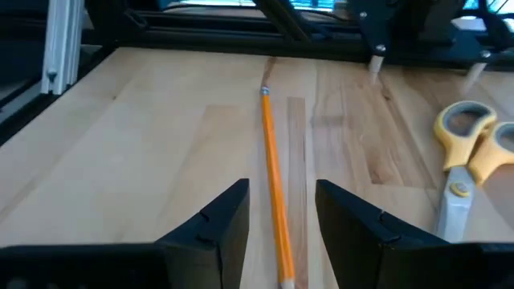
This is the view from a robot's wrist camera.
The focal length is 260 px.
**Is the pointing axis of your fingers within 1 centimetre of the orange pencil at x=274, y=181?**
no

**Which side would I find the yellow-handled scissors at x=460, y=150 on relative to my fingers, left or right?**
right

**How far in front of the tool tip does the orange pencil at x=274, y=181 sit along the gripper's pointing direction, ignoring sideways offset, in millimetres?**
approx. 56 millimetres

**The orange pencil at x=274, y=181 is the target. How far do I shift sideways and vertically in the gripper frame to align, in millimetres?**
left 3 millimetres / down 27 millimetres

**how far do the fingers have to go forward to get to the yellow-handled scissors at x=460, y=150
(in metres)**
approx. 0.079 metres

